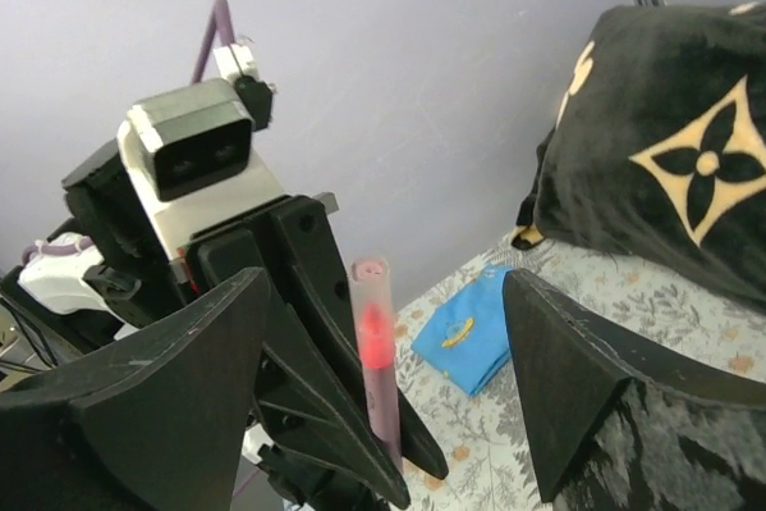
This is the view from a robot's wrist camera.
How much more must the gripper move forward for its fingers to be level with the pink pen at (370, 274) in m? Just the number. -> 0.007
How far to the left or right of where the gripper is pointing is the pink pen in m? Just the number. Use signs: + is right. -> -0.005
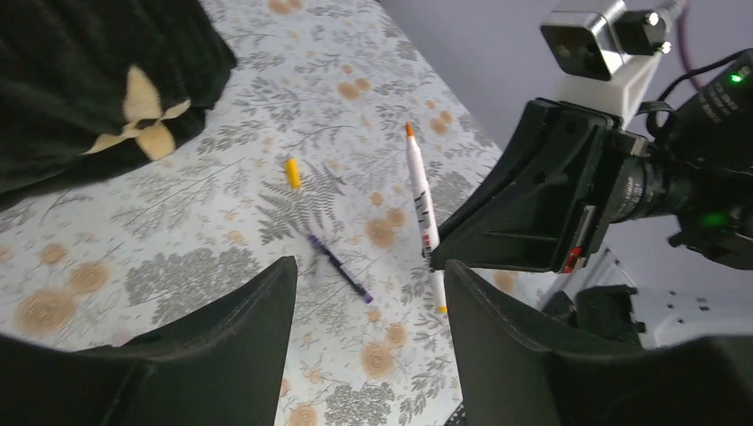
How much more must the gripper move forward for its fingers to be level with the white pen in m? Just the number. -> 0.076
How far to the left or right of where the gripper is pointing is the white pen in m? Just the number. Positive means right. -> 0.026
